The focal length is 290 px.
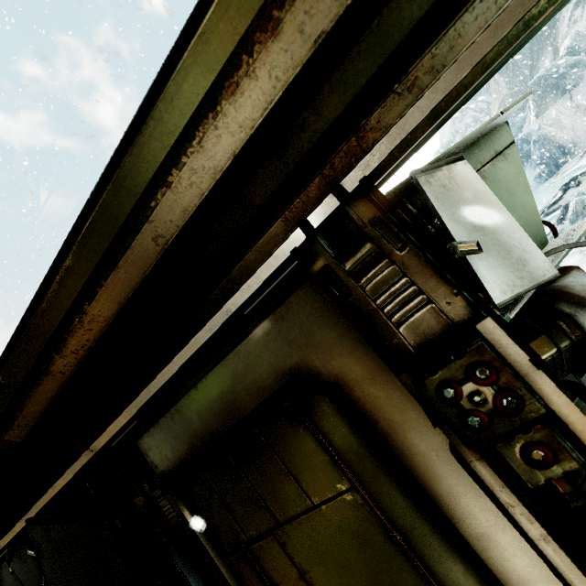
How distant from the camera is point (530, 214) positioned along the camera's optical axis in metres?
1.47

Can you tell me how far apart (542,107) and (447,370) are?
173 feet

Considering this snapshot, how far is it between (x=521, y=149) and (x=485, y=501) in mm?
47744

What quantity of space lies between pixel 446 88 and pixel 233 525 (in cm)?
192

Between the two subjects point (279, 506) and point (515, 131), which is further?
point (515, 131)

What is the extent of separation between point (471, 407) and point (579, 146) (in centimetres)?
4520

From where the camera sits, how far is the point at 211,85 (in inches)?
27.9

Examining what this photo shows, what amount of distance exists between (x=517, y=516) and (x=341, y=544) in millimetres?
749

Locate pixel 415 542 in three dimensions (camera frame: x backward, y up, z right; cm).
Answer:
(-108, -92, 45)

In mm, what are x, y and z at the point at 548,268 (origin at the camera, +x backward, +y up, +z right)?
(-1149, 95, 1000)

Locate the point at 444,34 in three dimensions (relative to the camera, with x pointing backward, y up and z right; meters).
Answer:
(-0.73, 0.64, 0.38)

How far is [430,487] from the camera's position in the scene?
1.01 metres

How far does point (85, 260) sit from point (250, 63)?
29.4 inches

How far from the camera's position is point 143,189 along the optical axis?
83 cm

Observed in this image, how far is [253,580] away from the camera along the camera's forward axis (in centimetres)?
141

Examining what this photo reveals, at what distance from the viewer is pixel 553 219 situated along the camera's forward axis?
54.8ft

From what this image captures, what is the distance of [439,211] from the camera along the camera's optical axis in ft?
3.79

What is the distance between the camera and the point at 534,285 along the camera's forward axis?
111 cm

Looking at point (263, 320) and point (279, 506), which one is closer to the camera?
point (263, 320)

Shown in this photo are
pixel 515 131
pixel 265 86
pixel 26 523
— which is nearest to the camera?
pixel 265 86

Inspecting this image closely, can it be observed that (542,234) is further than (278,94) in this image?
Yes

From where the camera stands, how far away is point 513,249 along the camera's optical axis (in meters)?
1.15

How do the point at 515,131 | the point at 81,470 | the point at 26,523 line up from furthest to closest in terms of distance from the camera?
the point at 515,131 → the point at 26,523 → the point at 81,470
